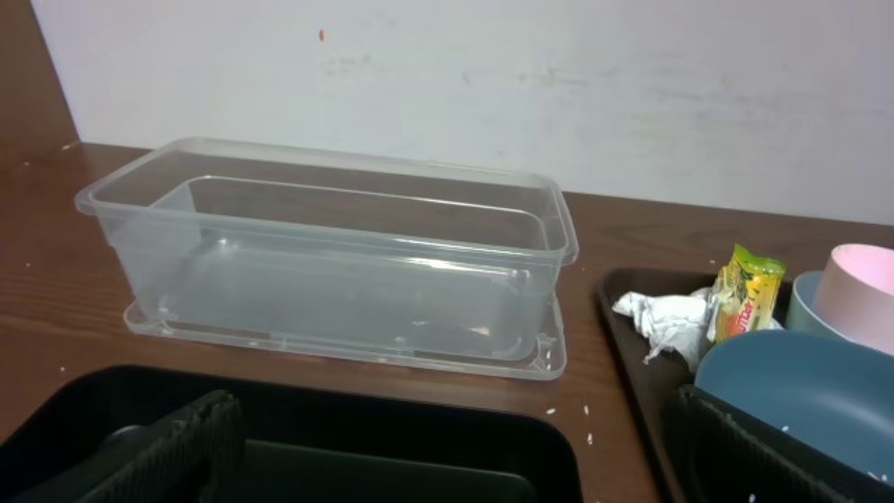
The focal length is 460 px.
Which direction on screen, down or up, brings the black tray at [340, 446] to the pink cup at [855, 292]?
Answer:
Up
From the viewpoint of the camera, is the pink cup at [855, 292] to the right or left of the black tray at [340, 446]?
Answer:
Right
